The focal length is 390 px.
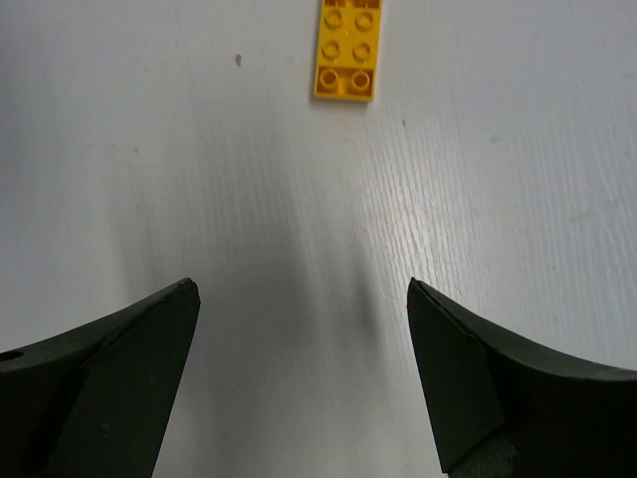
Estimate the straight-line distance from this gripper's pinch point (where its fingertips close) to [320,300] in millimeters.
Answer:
77

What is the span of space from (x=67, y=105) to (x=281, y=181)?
0.137m

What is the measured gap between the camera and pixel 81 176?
0.231 m

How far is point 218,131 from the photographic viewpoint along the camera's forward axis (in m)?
0.225

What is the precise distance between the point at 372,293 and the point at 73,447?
0.168 m

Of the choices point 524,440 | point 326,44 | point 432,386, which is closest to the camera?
point 524,440

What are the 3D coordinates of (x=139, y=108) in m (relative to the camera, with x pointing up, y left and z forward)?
(0.080, 0.105, 0.227)

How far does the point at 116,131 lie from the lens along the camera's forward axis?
0.750 ft

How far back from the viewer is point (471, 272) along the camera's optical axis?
0.721ft

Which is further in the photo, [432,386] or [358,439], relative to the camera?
[358,439]

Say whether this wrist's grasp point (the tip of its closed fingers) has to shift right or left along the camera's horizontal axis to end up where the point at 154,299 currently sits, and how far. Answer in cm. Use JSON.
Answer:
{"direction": "left", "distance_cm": 4.4}

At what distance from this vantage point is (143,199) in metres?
0.229

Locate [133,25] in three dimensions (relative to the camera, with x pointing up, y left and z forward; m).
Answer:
(0.129, 0.109, 0.227)

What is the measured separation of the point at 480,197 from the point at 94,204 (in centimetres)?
22.5

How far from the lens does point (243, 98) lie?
22.4 cm

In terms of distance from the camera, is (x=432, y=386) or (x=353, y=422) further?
(x=353, y=422)

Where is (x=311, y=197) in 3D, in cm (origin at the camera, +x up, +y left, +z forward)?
(2.7, 0.4, 22.3)

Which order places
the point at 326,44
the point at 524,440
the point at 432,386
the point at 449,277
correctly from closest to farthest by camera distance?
the point at 524,440
the point at 432,386
the point at 326,44
the point at 449,277

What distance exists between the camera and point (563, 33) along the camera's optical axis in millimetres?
214

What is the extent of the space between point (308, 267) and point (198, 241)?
0.216ft

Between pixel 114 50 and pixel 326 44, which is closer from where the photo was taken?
pixel 326 44

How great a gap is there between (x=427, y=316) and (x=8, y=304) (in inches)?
9.86

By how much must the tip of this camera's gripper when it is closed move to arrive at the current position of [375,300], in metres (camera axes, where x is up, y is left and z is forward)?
(-0.015, -0.039, 0.074)

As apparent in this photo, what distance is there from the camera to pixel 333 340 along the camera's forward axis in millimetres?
225

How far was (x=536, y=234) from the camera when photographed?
217 millimetres

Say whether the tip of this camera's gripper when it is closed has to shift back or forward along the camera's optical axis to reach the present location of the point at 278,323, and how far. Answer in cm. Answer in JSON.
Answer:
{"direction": "forward", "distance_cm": 7.7}

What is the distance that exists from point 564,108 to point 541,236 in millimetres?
73
